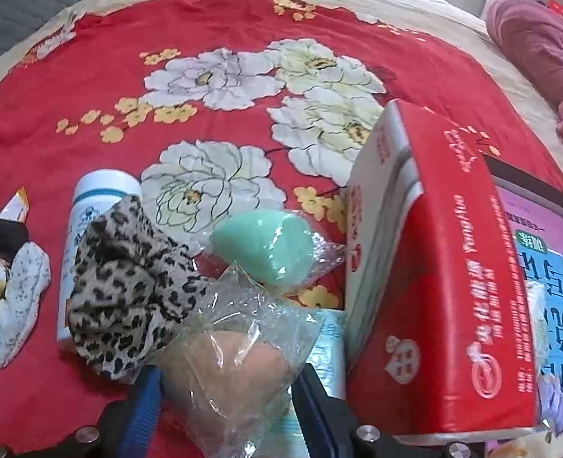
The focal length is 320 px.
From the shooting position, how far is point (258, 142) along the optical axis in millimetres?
258

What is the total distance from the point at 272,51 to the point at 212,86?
119mm

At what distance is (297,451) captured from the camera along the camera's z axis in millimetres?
114

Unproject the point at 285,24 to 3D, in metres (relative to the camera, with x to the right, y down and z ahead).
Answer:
(0.021, -0.331, 0.445)

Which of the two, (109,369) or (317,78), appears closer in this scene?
(109,369)

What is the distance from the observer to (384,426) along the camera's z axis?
10.0 cm

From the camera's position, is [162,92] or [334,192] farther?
[162,92]

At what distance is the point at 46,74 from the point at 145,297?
1.497 ft

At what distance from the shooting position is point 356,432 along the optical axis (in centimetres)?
7.0

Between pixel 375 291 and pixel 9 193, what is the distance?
294 mm

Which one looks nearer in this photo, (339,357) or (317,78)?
(339,357)

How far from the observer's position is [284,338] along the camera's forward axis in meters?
0.10

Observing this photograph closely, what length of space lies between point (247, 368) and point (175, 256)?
92 millimetres

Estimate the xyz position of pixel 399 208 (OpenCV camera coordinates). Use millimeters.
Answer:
(54, -11, 142)

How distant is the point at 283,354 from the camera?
0.327 ft

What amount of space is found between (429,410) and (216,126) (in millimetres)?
259

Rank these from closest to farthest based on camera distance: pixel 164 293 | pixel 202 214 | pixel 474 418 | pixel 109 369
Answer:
pixel 474 418
pixel 109 369
pixel 164 293
pixel 202 214

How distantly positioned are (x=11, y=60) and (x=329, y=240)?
720 millimetres

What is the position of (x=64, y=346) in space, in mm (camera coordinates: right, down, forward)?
(-113, 58, 132)

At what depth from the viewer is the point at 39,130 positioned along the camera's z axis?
264 millimetres

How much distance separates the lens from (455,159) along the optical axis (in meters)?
0.15

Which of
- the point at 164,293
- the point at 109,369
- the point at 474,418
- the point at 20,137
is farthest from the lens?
the point at 20,137

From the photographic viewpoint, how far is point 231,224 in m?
0.17
